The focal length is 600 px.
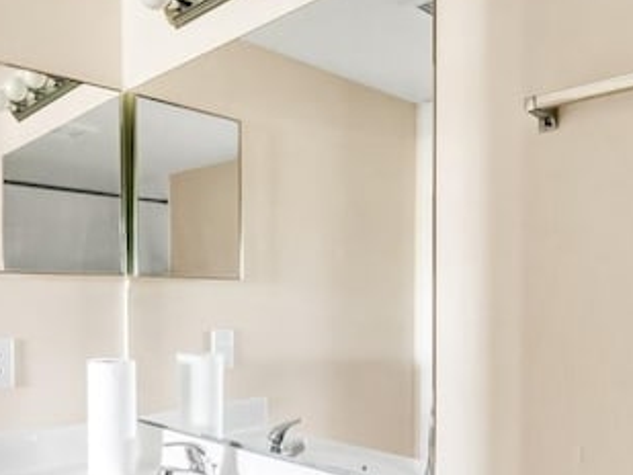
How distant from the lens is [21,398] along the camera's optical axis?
1403 millimetres

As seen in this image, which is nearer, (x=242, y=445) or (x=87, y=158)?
(x=242, y=445)

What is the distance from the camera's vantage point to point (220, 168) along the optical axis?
1.61m

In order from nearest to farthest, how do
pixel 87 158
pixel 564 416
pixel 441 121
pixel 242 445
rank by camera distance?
pixel 564 416 < pixel 441 121 < pixel 242 445 < pixel 87 158

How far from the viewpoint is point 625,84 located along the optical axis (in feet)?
2.93

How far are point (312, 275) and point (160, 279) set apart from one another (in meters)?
0.55

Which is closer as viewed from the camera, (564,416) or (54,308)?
(564,416)

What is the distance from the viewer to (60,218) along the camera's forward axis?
1553mm

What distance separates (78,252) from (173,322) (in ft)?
1.08

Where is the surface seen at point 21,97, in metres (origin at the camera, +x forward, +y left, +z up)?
(1.49, 0.76, 0.37)

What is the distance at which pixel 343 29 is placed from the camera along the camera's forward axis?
129cm

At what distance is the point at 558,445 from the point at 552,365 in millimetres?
117

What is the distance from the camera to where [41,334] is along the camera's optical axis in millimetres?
1468

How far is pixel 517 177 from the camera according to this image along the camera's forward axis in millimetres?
1029

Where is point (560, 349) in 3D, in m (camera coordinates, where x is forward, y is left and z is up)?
(0.96, -0.34, -0.17)

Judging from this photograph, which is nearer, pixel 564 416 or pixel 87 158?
pixel 564 416

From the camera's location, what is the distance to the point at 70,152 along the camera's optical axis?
5.26ft

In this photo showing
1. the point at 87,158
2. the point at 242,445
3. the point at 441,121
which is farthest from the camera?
the point at 87,158

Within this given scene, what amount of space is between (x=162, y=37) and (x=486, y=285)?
3.69ft

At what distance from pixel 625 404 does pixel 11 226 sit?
51.9 inches

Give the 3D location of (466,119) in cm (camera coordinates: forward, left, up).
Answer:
(109, -23, 19)

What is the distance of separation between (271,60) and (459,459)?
0.94m

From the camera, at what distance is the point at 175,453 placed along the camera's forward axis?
4.81ft
